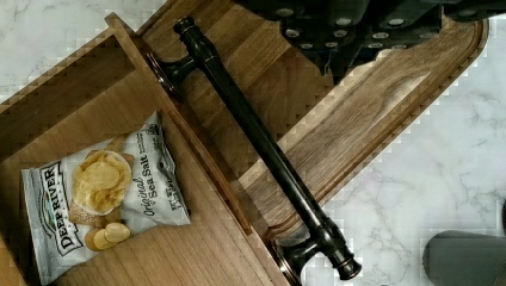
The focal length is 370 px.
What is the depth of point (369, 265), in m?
0.43
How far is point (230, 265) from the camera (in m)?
0.41
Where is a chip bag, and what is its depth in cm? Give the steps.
Pixel: (103, 193)
Endpoints: (31, 228), (175, 167)
Apparent size = sqrt((175 - 31)^2 + (228 - 167)^2) = 156 px
Actual size: about 17.0 cm
Depth = focal length * actual size / apparent size = 370 * 17.0 / 156 = 40.3 cm
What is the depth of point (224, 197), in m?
0.34
